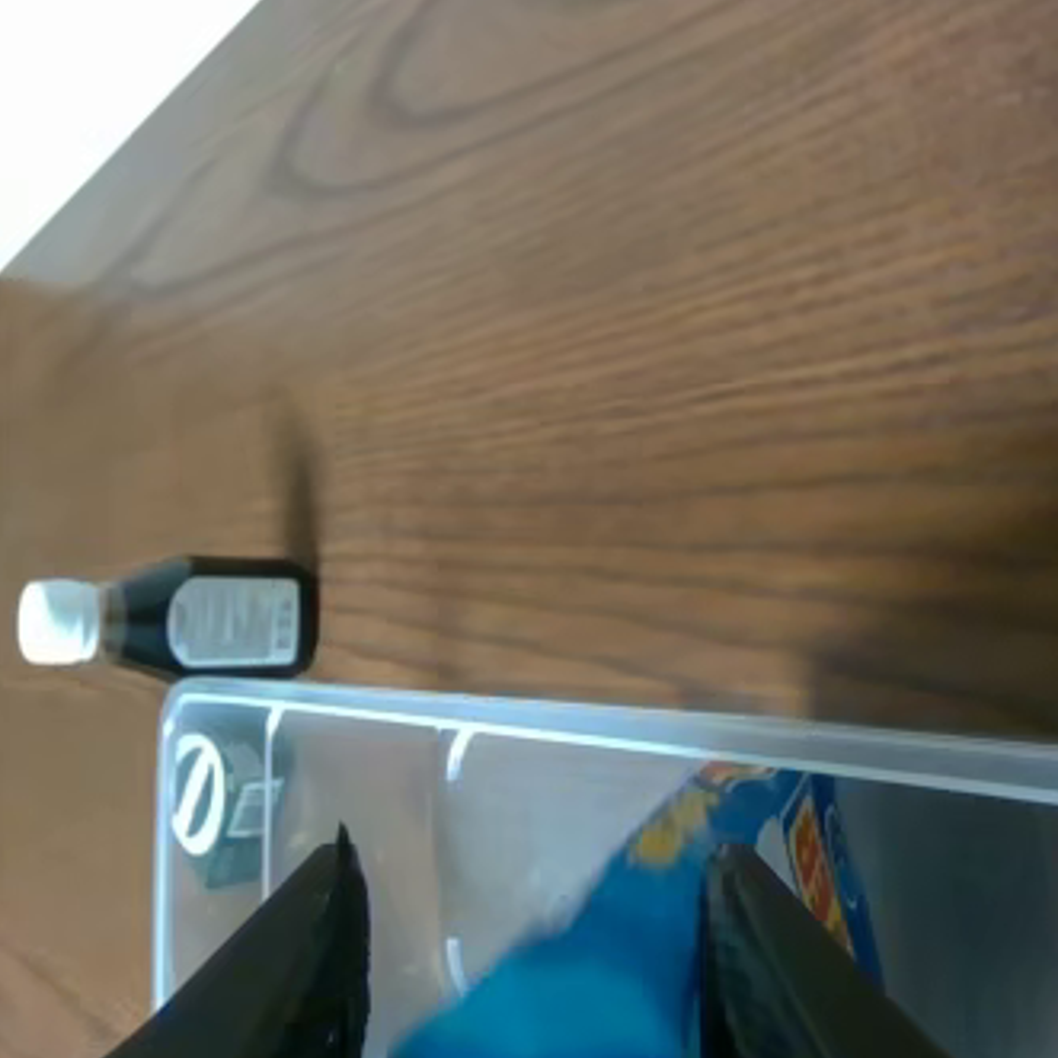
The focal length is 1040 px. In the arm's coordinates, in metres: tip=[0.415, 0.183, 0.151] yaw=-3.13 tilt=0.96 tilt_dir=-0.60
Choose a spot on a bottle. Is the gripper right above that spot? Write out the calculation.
Bottle: pixel (209, 615)
Going straight down, the gripper lands at: (544, 922)
Error right in the image ≈ -0.317 m
Error up in the image ≈ 0.026 m
Image right, in the arm's axes = (cos(yaw), sin(yaw)) = (cos(-3.13), sin(-3.13)) = (-1.000, -0.012)
Image up, in the arm's axes = (-sin(yaw), cos(yaw)) = (0.012, -1.000)
Move = error right × image right + error up × image up = -0.317 × (-1.000, -0.012) + 0.026 × (0.012, -1.000) = (0.317, -0.022) m
Goal = tip + move = (0.415, 0.183) + (0.317, -0.022) = (0.732, 0.161) m
Length of the move = √(0.317² + (-0.022)²) = 0.318 m
Lined up (within 0.02 m)? 0.318 ≥ 0.02, so no
